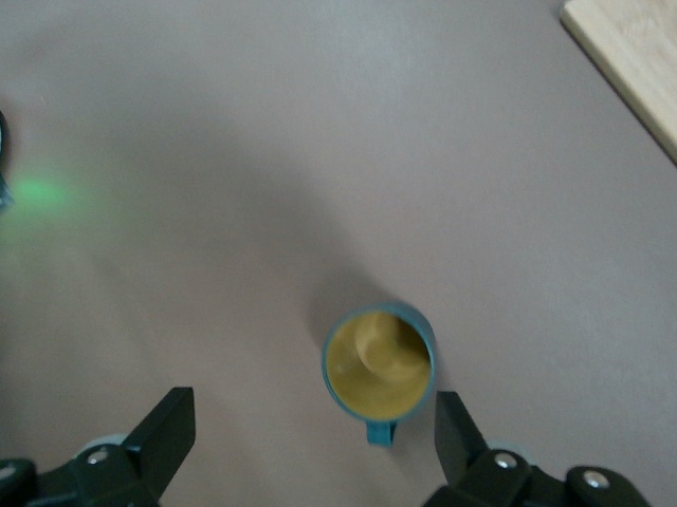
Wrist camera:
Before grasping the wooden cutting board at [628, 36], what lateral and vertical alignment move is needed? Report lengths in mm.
Right 240 millimetres / up 225 millimetres.
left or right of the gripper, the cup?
Right.
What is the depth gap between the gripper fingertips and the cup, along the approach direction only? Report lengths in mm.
217 millimetres.
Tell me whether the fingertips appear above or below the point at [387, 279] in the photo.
Below.
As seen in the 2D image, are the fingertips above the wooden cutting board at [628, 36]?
No.
